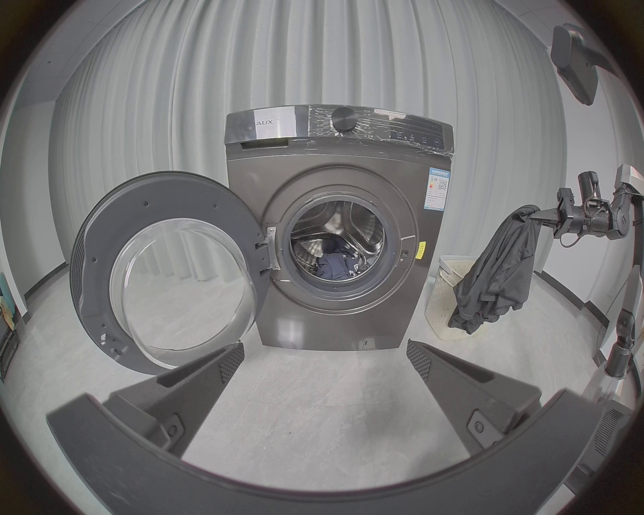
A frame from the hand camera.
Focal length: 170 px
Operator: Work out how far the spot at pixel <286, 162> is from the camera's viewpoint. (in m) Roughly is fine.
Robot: Around 0.38 m
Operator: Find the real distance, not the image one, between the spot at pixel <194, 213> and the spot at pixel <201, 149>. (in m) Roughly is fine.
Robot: Around 0.86 m
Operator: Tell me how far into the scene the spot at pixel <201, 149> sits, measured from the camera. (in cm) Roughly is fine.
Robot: Around 77 cm
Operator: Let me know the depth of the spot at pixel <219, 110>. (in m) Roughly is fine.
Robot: Around 0.67 m
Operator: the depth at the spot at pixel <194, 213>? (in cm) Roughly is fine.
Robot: Around 27 cm
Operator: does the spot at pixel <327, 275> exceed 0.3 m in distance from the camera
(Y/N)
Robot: Y
